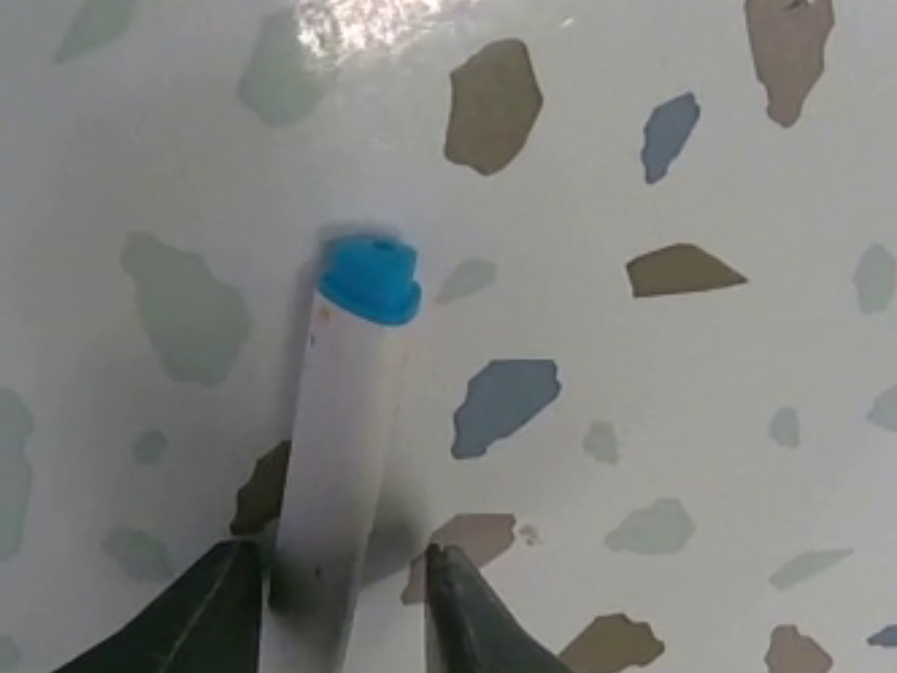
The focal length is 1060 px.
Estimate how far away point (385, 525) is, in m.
0.154
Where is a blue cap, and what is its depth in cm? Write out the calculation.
Pixel: (368, 271)
Endpoints: (325, 266), (420, 289)
Apparent size = sqrt((420 - 325)^2 + (289 - 266)^2) = 98 px
Physical size: about 1.2 cm
Depth = focal length * physical size / apparent size = 1060 * 1.2 / 98 = 13.0 cm
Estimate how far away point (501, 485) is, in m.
0.156
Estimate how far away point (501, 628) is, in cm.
10.8
